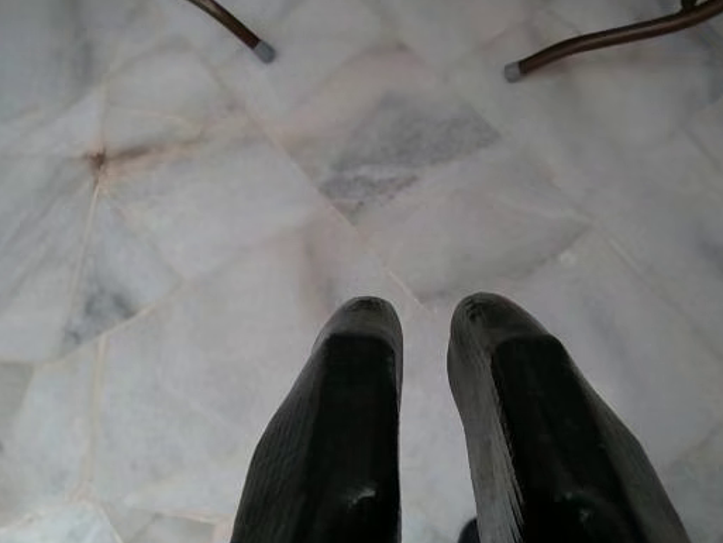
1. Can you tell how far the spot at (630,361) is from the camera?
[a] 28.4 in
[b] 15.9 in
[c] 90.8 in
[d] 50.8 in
a
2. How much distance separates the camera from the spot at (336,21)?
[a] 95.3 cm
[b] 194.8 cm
a
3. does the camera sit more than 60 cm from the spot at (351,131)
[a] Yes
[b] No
a
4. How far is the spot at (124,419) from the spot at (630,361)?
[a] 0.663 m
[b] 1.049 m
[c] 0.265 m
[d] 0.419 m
a
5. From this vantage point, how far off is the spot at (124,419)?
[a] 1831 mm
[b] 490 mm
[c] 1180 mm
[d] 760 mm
d
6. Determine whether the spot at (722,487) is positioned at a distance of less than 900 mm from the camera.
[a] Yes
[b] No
a
